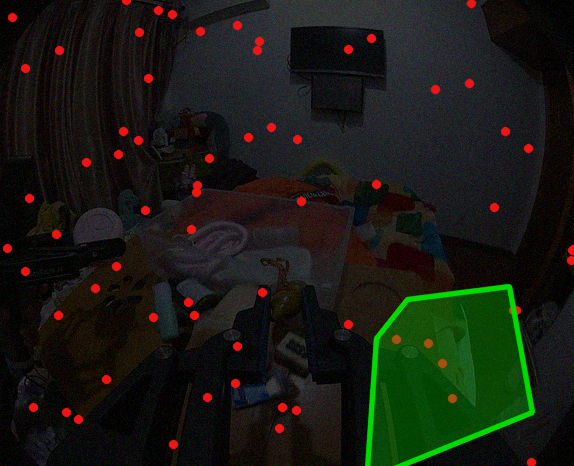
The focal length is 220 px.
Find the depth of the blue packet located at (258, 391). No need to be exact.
~15 centimetres
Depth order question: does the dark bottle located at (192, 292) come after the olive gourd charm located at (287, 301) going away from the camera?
yep
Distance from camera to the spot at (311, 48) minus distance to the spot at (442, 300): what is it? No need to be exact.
~81 centimetres
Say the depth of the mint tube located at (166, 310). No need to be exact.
~21 centimetres
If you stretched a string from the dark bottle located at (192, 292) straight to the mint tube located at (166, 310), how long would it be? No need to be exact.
~4 centimetres
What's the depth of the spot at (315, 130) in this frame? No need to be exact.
~163 centimetres
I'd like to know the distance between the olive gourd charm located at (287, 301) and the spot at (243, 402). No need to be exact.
~11 centimetres
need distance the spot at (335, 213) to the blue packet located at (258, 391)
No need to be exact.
~24 centimetres
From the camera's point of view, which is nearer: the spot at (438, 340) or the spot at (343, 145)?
the spot at (438, 340)
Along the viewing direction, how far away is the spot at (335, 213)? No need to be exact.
~30 centimetres
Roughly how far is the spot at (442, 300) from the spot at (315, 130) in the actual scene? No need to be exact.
~158 centimetres
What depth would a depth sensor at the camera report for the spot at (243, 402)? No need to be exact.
~14 centimetres
